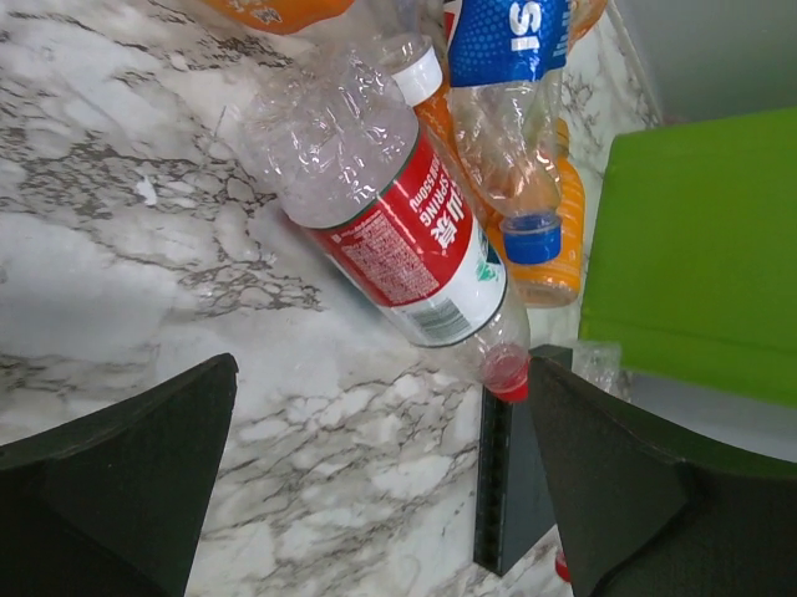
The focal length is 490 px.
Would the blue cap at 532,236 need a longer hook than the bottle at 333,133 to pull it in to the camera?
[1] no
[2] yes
2
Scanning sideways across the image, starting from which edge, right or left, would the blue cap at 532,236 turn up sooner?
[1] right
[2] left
1
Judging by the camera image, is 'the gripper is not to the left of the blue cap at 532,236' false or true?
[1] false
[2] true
1
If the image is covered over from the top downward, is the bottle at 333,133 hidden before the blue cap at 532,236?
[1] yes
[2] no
1
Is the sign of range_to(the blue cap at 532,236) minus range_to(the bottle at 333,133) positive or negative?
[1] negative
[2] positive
2
